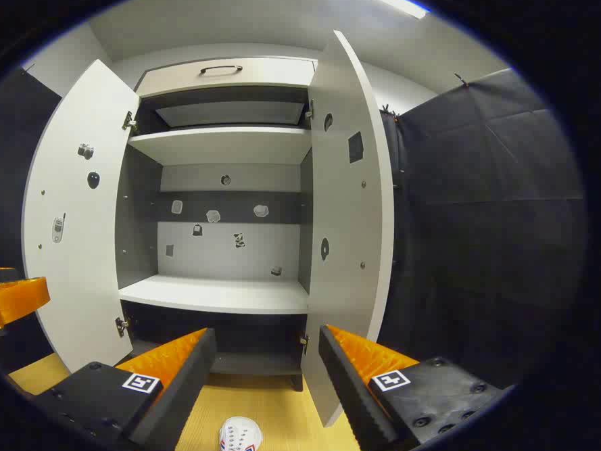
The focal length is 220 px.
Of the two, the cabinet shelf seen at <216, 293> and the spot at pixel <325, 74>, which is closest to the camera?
the spot at pixel <325, 74>
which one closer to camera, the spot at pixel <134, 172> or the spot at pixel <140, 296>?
the spot at pixel <140, 296>
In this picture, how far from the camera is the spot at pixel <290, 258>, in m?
about 0.710m
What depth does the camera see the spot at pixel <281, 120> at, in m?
about 0.675m
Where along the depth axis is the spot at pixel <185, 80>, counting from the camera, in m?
about 0.393m
